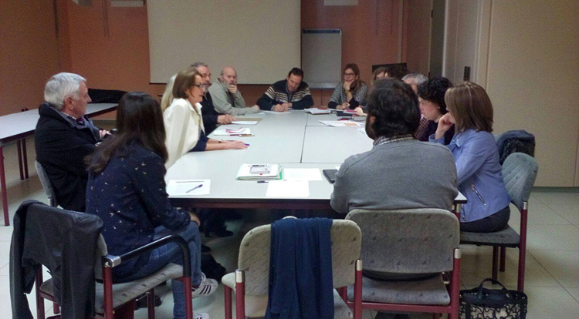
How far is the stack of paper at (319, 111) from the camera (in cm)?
572.3
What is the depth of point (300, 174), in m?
2.758
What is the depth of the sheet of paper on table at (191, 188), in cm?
250.8
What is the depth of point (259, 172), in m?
2.715
